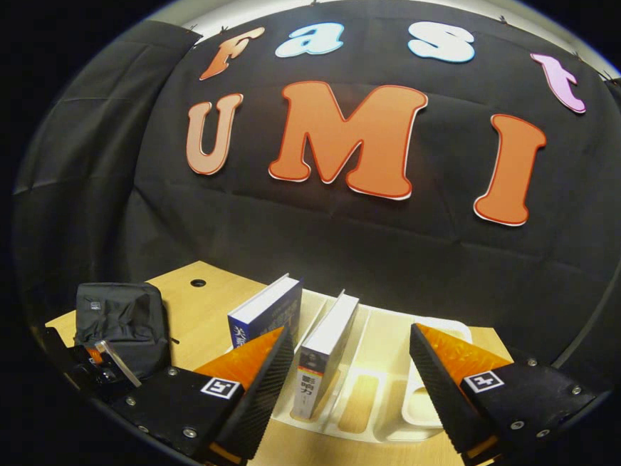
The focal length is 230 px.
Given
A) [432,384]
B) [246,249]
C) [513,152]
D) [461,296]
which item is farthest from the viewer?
[246,249]

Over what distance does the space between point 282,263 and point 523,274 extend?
680 millimetres

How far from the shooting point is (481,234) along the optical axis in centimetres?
41.1

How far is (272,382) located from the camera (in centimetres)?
9.5

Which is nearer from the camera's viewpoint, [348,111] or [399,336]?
[399,336]

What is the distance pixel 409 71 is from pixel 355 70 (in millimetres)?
127

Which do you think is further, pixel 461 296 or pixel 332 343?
pixel 461 296

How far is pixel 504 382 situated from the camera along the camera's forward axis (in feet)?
0.148

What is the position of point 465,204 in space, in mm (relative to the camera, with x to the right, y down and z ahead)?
(330, -72, 408)

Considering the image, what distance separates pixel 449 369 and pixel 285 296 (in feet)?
0.815

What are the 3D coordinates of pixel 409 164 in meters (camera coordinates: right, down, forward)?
(0.204, -0.166, 0.432)

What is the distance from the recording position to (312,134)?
1.622 feet

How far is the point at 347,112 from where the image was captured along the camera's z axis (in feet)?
1.464

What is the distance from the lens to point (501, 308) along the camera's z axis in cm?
43.5

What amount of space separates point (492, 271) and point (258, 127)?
74.1 cm

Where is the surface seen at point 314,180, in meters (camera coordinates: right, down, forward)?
(0.007, -0.142, 0.534)

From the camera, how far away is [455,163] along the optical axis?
388 mm

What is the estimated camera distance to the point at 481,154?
35.5 cm

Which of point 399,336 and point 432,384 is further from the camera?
point 399,336

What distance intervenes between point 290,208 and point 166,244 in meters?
0.722

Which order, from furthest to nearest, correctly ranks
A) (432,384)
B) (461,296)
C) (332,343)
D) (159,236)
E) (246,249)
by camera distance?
1. (159,236)
2. (246,249)
3. (461,296)
4. (332,343)
5. (432,384)

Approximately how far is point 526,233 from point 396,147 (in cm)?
39.0

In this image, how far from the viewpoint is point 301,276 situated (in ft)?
2.154
